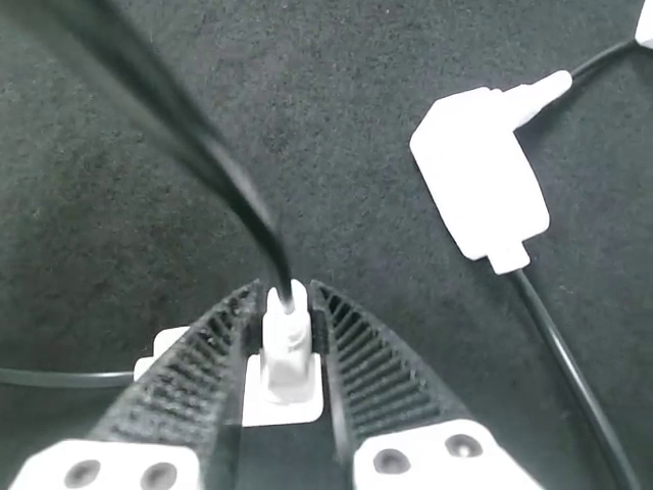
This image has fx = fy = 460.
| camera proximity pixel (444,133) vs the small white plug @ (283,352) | The small white plug @ (283,352) |
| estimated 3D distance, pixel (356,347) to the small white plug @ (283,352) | 22 millimetres |
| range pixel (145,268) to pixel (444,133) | 109 millimetres |
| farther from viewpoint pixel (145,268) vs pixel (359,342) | Pixel (145,268) |
